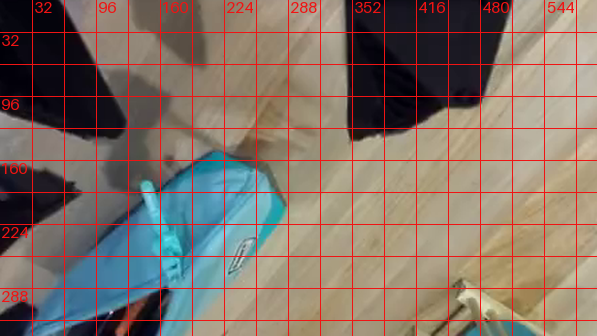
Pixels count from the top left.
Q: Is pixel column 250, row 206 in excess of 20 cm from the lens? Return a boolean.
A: True
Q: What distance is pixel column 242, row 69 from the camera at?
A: About 36.9 cm from the camera.
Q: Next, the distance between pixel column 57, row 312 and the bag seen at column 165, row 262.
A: About 9.5 cm, straight-line.
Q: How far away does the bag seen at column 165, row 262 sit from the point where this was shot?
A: 32.6 cm, roughly.
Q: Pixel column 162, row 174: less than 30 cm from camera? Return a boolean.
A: False
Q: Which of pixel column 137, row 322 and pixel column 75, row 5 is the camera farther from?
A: Probably pixel column 137, row 322.
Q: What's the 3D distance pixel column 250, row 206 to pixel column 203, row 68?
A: approx 10.8 cm
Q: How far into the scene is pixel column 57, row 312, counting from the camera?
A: Depth: 35.8 cm.
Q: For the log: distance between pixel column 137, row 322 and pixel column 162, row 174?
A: Roughly 12.5 cm in a straight line.
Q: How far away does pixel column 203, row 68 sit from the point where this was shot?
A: Around 37.0 cm.
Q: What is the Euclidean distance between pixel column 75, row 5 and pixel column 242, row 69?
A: Somewhere around 12.0 cm.
